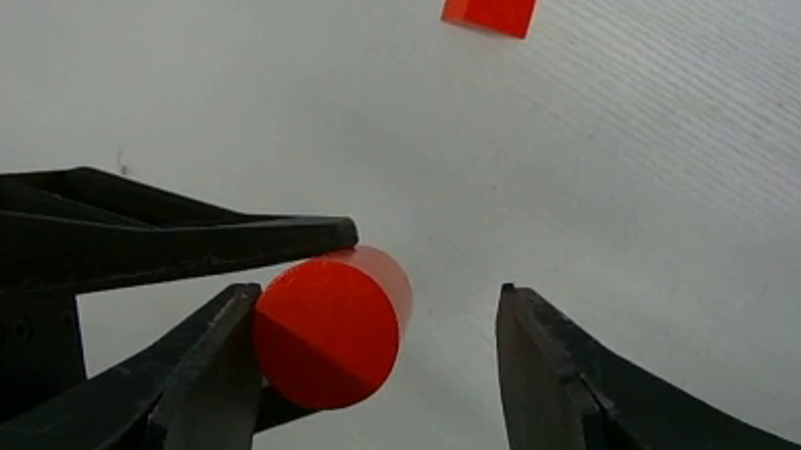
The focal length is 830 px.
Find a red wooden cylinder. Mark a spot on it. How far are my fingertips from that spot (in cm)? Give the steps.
Where the fingertips would meet: at (376, 303), depth ≈ 14.9 cm
Red wooden cylinder: at (332, 328), depth ≈ 13.2 cm
Forward = object depth − fingertip depth = 13.2 − 14.9 = -1.7 cm
Right of the fingertips ≈ -0.7 cm
Down from the fingertips ≈ 0.2 cm
Distance = √(forward² + right² + down²) = √((-1.7)² + (-0.7)² + 0.2²) = 1.8 cm
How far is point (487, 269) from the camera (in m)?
0.417
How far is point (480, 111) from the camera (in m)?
0.421
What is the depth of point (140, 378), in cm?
9.8
